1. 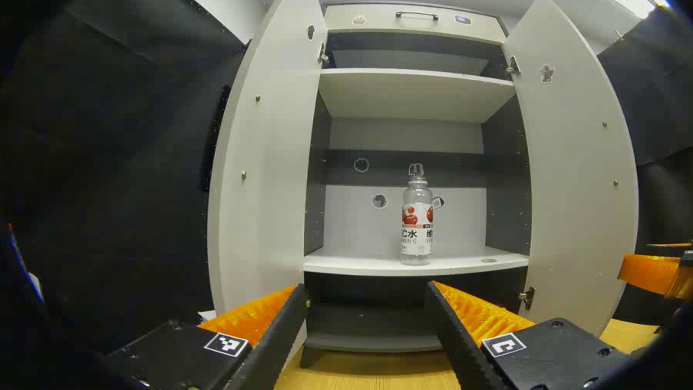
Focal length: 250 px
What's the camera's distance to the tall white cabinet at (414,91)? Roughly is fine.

Roughly 20 inches from the viewpoint.

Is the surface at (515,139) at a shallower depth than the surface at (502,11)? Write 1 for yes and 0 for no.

1

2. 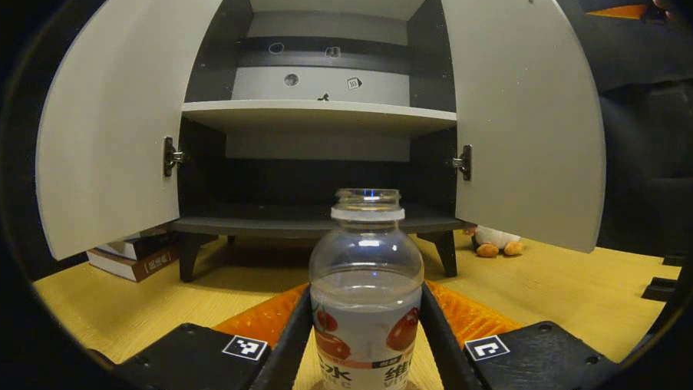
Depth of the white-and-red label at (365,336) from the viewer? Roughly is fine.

4 inches or so.

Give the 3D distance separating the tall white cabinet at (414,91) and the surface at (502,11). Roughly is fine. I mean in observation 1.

roughly 79 inches

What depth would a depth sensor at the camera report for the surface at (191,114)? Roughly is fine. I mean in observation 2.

The depth is 12 inches.

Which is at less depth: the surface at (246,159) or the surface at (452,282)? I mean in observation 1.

The nearer one is the surface at (246,159).

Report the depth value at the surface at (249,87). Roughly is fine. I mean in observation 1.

8 inches from the camera.

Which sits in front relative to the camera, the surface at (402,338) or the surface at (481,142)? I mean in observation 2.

I'd say the surface at (402,338).

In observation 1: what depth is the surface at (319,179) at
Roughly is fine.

Depth: 24 inches.

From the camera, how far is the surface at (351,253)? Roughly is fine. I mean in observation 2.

It's 5 inches away.

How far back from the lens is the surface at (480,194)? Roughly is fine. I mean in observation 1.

It's about 25 inches away.

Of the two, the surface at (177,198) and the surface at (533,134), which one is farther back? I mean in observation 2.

It's the surface at (177,198).

